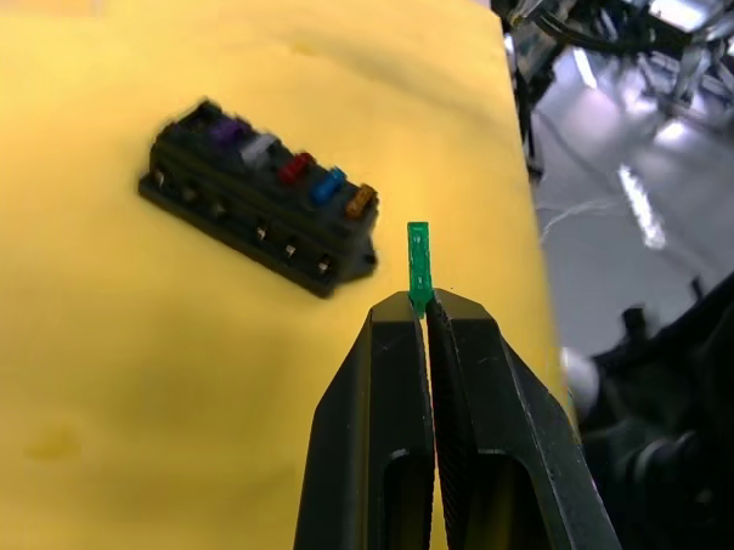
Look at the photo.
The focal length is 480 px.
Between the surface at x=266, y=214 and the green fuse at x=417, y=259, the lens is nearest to the green fuse at x=417, y=259.
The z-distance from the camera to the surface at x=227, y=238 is 19 cm.
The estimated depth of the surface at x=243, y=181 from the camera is 18 cm.
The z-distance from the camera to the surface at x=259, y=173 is 19 cm.
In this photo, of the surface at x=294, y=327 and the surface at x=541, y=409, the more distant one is the surface at x=294, y=327.
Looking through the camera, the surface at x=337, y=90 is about 29 cm away.
